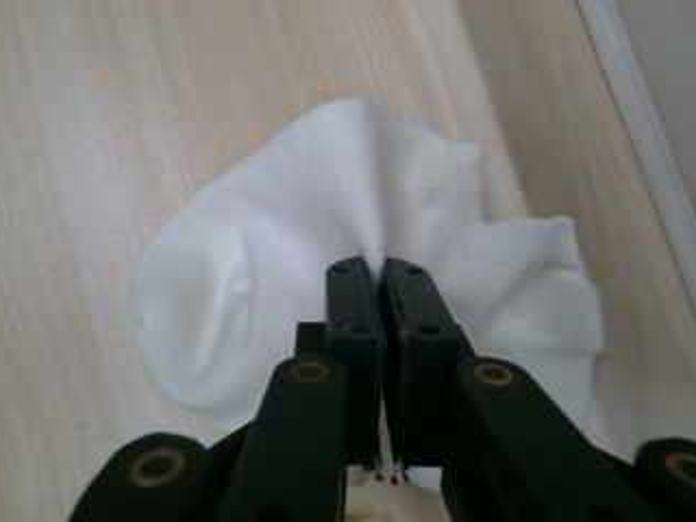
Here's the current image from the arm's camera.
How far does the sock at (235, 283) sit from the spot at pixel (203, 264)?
1.0cm or so.
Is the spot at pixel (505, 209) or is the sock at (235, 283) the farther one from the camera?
The spot at pixel (505, 209) is farther.
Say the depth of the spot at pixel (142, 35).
That's 14.8cm.
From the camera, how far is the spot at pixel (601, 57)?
Its depth is about 14.8cm.
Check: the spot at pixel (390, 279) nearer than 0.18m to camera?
Yes
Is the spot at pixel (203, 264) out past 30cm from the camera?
No
